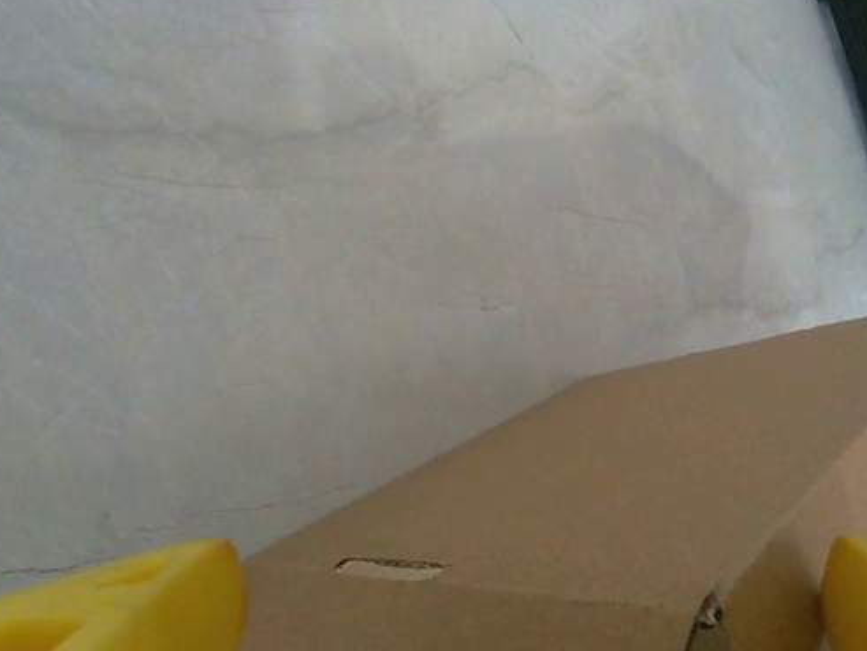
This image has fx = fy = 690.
1. how far ahead along the gripper direction is the paper box at (677, 454)
A: 22 millimetres B: 11 millimetres C: 83 millimetres D: 43 millimetres
D
2. Quick one: lateral offset from the jaws to the paper box at (677, 454)?
A: 29 millimetres to the left B: 29 millimetres to the right
B
